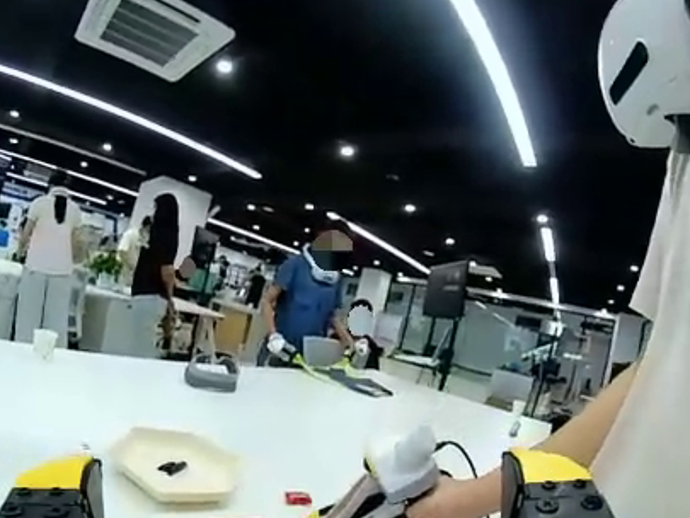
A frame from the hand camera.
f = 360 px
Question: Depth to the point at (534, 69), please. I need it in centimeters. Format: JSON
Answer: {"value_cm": 190.5}

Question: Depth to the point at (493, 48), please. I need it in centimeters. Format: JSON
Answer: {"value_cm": 158.8}

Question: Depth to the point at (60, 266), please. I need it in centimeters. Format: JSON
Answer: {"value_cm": 175.9}

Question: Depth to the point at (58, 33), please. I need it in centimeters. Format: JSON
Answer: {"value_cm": 185.2}

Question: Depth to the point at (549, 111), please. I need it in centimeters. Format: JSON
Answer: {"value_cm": 226.3}

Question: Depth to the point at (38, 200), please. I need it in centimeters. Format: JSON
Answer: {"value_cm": 169.0}

